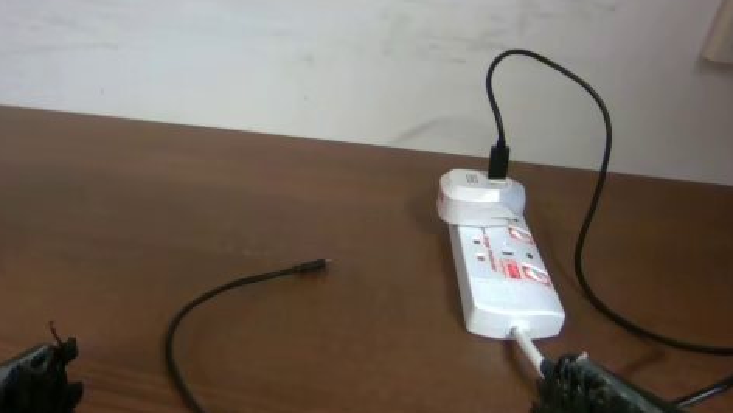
(1) Can you tell me which is farther away, the point at [615, 239] or the point at [300, 342]? Use a full sentence.
Solution: Between the point at [615, 239] and the point at [300, 342], the greater distance from the camera belongs to the point at [615, 239].
(2) Can you tell me which is farther away, the point at [704, 364] or the point at [280, 56]? Use a full sentence.
Solution: Between the point at [704, 364] and the point at [280, 56], the greater distance from the camera belongs to the point at [280, 56].
(3) Can you tell me which is farther away, the point at [423, 87] or the point at [446, 343]? Use a full sentence.
Solution: Between the point at [423, 87] and the point at [446, 343], the greater distance from the camera belongs to the point at [423, 87].
